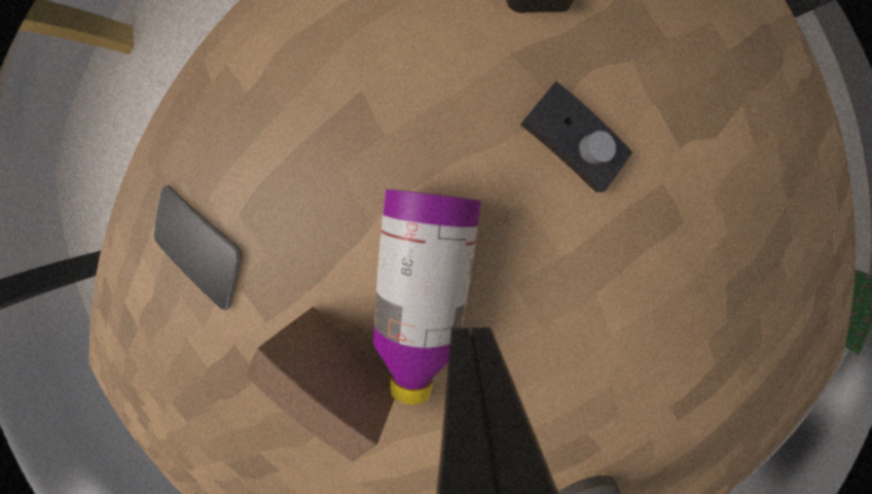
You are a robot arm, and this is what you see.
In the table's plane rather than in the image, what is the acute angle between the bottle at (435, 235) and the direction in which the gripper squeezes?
82 degrees.

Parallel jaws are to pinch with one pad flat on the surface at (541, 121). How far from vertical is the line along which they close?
0 degrees.

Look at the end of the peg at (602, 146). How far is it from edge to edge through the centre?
1.9 cm.

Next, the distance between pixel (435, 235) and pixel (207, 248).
23.6 cm.

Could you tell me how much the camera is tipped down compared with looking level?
78 degrees.

